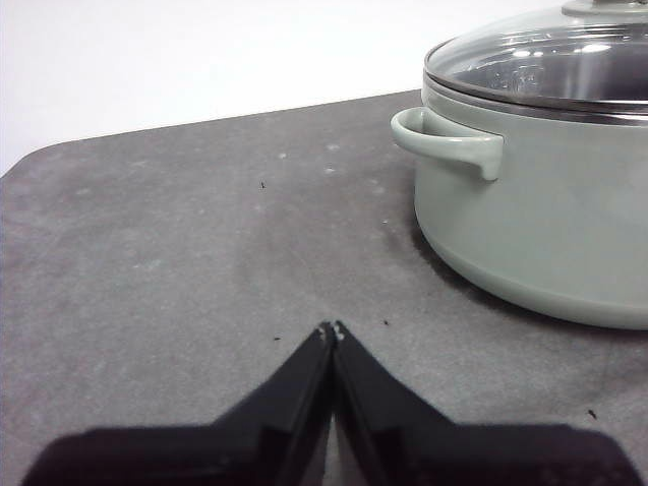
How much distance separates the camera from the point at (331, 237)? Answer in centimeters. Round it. Somewhere near 41 centimeters.
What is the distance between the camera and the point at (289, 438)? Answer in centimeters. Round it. Maybe 7 centimeters.
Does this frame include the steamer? Yes
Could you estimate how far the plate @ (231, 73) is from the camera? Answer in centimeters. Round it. This image doesn't seem to have a plate in it.
